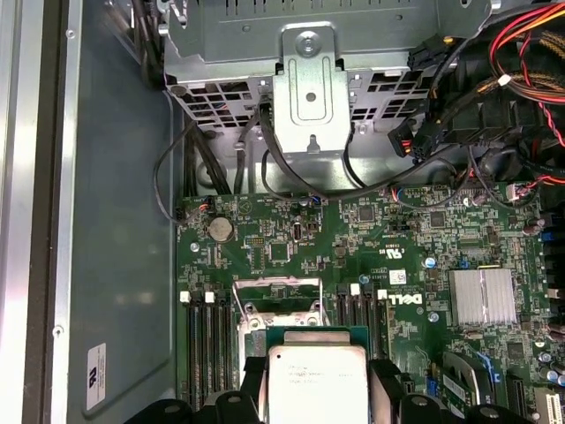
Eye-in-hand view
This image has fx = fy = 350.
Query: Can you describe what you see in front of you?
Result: I see the inside of an open computer case with a green motherboard, bundles of cables and a metal drive cage, while my gripper holds a processor near an open socket.
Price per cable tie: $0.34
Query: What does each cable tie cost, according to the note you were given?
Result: Each cable tie costs $0.34.
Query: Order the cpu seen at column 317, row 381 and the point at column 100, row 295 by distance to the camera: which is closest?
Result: The cpu seen at column 317, row 381.
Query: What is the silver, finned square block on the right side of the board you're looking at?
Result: It is a heatsink.
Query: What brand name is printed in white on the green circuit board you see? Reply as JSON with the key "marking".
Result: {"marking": "DELL"}
